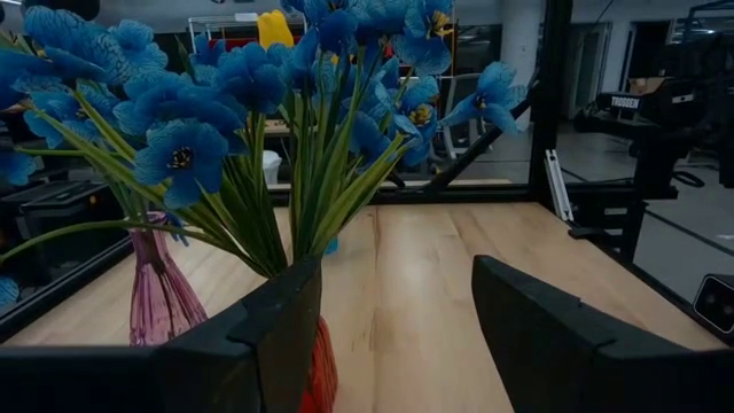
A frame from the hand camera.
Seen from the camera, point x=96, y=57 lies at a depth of 16 cm.
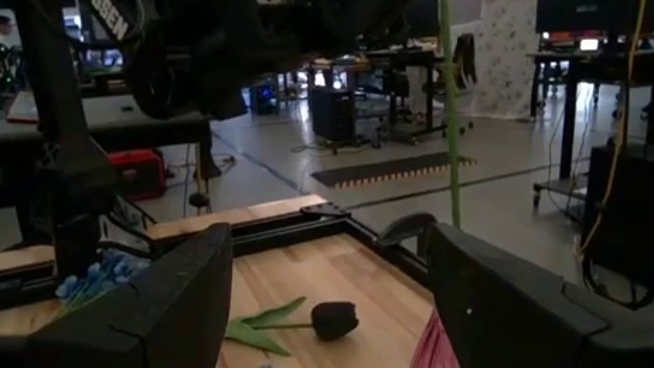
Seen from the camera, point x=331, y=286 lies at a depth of 55 cm.
